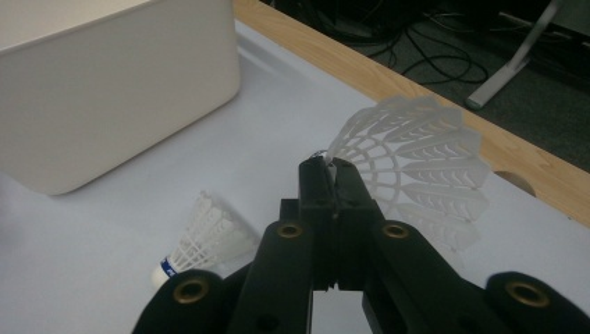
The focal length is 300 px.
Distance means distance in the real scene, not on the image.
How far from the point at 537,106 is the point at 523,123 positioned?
5.80 inches

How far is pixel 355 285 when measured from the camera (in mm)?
80

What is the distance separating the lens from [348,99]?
38.1cm

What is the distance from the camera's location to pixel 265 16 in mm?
541

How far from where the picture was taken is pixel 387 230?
74mm

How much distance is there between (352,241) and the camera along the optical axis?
8.0 cm

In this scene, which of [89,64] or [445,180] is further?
[89,64]

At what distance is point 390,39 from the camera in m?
1.624

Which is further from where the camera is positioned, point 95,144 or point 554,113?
point 554,113

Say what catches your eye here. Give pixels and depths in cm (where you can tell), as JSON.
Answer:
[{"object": "wooden strip", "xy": [430, 89]}, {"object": "white plastic shuttlecock", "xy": [418, 160], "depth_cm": 16.5}, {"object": "white bin", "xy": [105, 84], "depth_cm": 24.1}]

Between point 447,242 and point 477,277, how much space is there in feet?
0.440

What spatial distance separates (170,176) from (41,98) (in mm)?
123

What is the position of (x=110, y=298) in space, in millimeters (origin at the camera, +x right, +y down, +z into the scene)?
(-146, 105, 239)

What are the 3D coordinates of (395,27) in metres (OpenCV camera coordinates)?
(0.537, -0.738, 1.594)

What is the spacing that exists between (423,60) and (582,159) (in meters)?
0.770

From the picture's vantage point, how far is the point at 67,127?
24.3cm

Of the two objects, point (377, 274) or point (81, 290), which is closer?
point (377, 274)

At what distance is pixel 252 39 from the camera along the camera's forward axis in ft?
1.503
